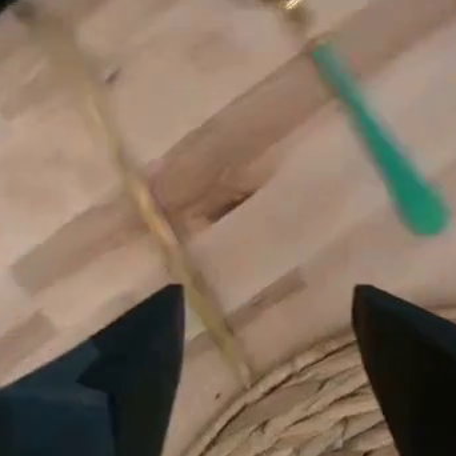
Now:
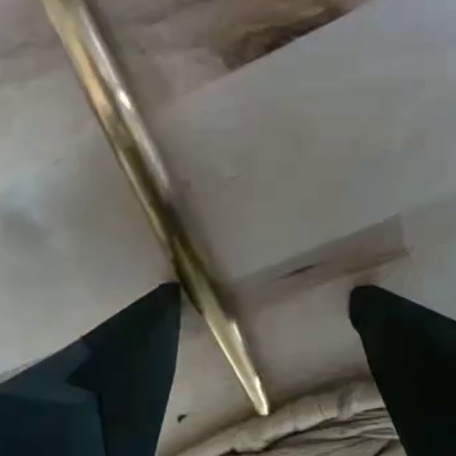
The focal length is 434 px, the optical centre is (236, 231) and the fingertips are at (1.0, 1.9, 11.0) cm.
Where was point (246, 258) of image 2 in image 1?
[231, 300]
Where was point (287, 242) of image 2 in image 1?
[248, 291]
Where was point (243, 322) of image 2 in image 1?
[235, 335]
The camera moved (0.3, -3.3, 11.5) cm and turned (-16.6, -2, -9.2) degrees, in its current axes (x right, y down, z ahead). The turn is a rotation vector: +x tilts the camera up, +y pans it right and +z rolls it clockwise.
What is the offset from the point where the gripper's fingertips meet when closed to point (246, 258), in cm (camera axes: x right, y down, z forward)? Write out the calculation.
In image 1: (231, 300)
Lens distortion: small
Without the rotation = (231, 300) rotated by (16.6, 2, 9.2) degrees = (245, 173)
Disparity in y = 173 - 258 = -85 px
Pixels from centre = 173 - 231 = -58 px
Depth = (focal length · move down - pixels from centre · move ahead) / disparity = (434 · (-3.3) - (-58) · 11.5) / (-85) = (-1432.2 - (-667)) / (-85) = -765.2 / (-85) = 9.0 cm
Right of the camera = (x - centre x) · depth / focal length = (246 - 236) · 9.0 / 434 = 0.2 cm
Down from the camera = (y - centre y) · depth / focal length = (258 - 231) · 9.0 / 434 = 0.6 cm
Offset = (right, down, depth) - fingertips = (0.2, 0.6, 9.0) - (1.0, 1.9, 11.0) = (-0.8, -1.3, -2.0) cm
Between the fingers? no
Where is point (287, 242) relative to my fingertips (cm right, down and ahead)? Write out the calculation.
In image 1: (248, 291)
Lens distortion: small
Without the rotation = (248, 291) rotated by (16.6, 2, 9.2) degrees = (264, 167)
Disparity in y = 167 - 242 = -75 px
Pixels from centre = 167 - 231 = -64 px
Depth = (focal length · move down - pixels from centre · move ahead) / disparity = (434 · (-3.3) - (-64) · 11.5) / (-75) = (-1432.2 - (-736)) / (-75) = -696.2 / (-75) = 9.3 cm
Right of the camera = (x - centre x) · depth / focal length = (287 - 236) · 9.3 / 434 = 1.1 cm
Down from the camera = (y - centre y) · depth / focal length = (242 - 231) · 9.3 / 434 = 0.2 cm
Offset = (right, down, depth) - fingertips = (1.1, 0.2, 9.3) - (1.0, 1.9, 11.0) = (0.1, -1.7, -1.7) cm
Between the fingers? no
